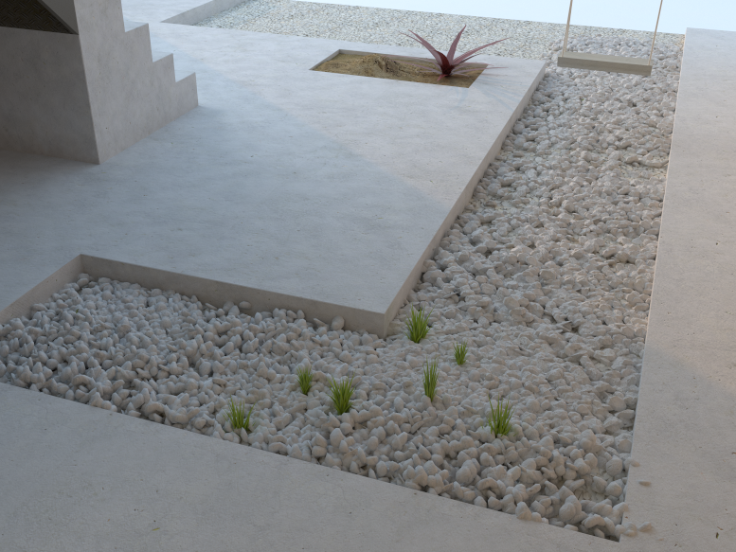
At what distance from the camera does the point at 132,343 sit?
2684 millimetres

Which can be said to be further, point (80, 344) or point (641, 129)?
point (641, 129)

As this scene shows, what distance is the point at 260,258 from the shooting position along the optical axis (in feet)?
10.2

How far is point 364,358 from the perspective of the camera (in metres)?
2.67

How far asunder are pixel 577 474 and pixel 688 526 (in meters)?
0.33

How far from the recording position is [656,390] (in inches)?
99.9

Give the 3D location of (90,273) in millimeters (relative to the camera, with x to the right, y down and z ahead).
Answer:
(-1047, -11, 3137)

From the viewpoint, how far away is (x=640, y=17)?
1022 cm

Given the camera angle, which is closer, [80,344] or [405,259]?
[80,344]

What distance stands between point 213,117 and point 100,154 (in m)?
0.79

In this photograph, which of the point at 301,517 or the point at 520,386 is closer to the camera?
the point at 301,517

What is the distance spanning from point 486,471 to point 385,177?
6.14 ft

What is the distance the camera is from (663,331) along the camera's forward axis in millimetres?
2828

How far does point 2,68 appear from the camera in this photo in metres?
3.82

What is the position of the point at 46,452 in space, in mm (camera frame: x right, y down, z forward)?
(-873, 478, 2221)

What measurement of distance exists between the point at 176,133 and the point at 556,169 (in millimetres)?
1901

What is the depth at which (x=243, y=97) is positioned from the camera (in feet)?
15.7

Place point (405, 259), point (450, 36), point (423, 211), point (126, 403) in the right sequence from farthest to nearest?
point (450, 36) → point (423, 211) → point (405, 259) → point (126, 403)

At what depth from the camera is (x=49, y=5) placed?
3401mm

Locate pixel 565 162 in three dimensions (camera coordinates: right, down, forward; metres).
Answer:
(0.98, -0.56, 4.21)

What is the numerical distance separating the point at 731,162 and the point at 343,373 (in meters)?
2.61

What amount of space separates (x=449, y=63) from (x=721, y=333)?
9.63ft

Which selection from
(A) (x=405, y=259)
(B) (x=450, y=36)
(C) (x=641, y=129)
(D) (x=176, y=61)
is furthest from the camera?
(B) (x=450, y=36)
